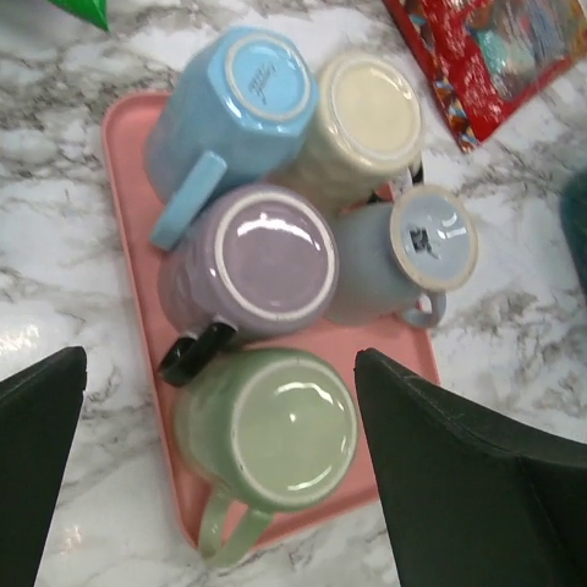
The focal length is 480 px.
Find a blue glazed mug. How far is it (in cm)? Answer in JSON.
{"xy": [240, 109], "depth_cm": 23.1}
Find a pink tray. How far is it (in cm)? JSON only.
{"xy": [129, 122], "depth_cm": 32.2}
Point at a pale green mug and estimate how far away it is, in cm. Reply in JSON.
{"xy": [267, 421], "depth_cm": 23.3}
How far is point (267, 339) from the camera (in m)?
0.258
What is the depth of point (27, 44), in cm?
30.9
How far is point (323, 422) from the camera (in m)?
0.244
